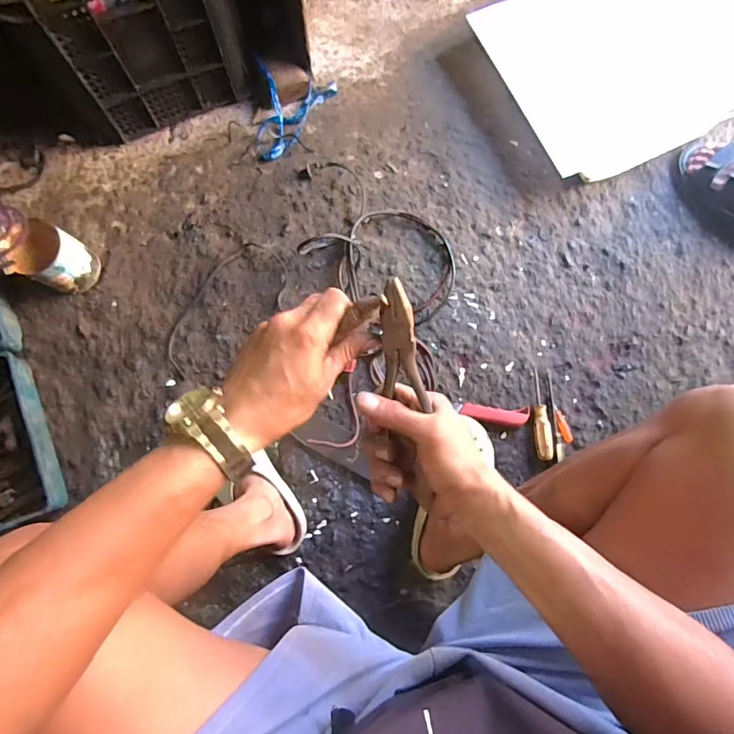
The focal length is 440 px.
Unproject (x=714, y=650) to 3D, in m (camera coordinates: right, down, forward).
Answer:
(0.224, 0.182, 0.283)

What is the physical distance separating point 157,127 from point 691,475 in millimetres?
1035

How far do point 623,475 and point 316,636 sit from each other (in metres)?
0.356

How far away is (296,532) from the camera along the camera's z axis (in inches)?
28.42

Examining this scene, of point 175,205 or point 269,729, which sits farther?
point 175,205

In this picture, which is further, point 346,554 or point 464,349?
point 464,349

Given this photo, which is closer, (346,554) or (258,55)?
(346,554)

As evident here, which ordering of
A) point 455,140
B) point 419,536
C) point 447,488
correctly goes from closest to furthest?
point 447,488
point 419,536
point 455,140

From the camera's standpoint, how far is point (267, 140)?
899 mm

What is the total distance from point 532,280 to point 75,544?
0.822 metres

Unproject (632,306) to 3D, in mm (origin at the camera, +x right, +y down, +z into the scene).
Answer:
(507, -115, 837)

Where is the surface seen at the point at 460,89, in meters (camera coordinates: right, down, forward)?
(0.203, -0.604, 0.954)

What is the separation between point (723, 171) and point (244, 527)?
1.064 m

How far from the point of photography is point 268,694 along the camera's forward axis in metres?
0.380

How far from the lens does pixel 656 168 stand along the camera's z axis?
2.977ft

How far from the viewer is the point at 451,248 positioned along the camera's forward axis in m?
0.856

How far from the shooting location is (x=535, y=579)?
32.3cm

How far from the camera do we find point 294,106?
906mm

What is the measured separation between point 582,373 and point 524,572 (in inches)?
22.69

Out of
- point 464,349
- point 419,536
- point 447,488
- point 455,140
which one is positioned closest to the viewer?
point 447,488

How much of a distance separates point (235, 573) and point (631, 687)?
609 millimetres

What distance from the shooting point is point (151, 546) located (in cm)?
26.5

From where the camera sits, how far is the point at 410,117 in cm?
93.2
